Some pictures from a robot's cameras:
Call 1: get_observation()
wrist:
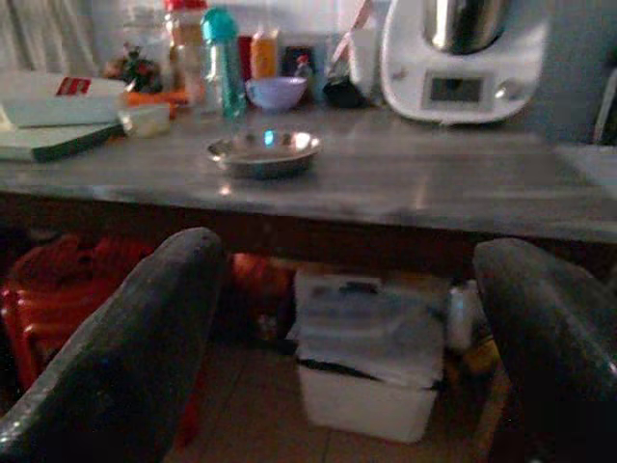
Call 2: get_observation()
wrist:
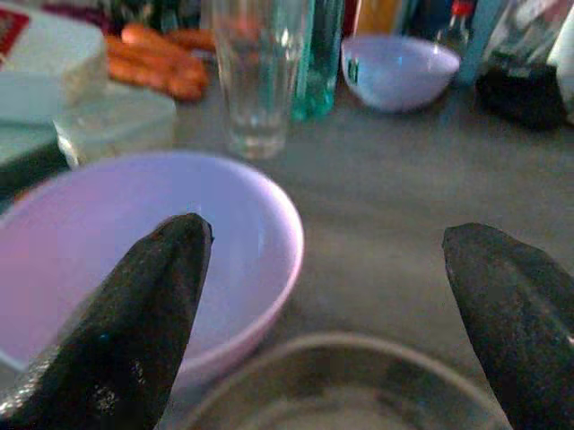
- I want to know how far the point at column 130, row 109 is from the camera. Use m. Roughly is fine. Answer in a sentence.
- The scene depth at the point at column 130, row 109 is 0.29 meters.
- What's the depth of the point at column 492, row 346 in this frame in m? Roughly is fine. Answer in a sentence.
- The point at column 492, row 346 has a depth from the camera of 0.08 meters.
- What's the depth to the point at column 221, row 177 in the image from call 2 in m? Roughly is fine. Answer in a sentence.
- The distance from the camera to the point at column 221, row 177 in the image from call 2 comes out to 0.21 meters.
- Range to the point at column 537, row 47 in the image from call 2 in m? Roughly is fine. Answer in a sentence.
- The range from the camera to the point at column 537, row 47 in the image from call 2 is 0.44 meters.
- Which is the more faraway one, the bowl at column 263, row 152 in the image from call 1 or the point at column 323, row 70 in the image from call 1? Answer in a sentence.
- Looking at the bowl at column 263, row 152 in the image from call 1 and the point at column 323, row 70 in the image from call 1, the one further back is the point at column 323, row 70 in the image from call 1.
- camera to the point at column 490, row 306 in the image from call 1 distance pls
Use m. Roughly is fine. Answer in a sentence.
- The distance from the camera to the point at column 490, row 306 in the image from call 1 comes out to 0.09 meters.
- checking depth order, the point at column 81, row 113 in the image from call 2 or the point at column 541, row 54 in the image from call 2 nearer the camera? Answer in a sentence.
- Of the point at column 81, row 113 in the image from call 2 and the point at column 541, row 54 in the image from call 2, the one in front from the camera's view is the point at column 81, row 113 in the image from call 2.
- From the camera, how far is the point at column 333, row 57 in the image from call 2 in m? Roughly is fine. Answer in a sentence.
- The point at column 333, row 57 in the image from call 2 lies at roughly 0.37 meters from the camera.
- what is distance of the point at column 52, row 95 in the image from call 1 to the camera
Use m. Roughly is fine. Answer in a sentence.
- Looking through the camera, the point at column 52, row 95 in the image from call 1 is about 0.69 meters away.
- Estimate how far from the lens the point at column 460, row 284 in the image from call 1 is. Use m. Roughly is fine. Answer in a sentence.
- Along the camera's viewing axis, the point at column 460, row 284 in the image from call 1 is 0.97 meters out.
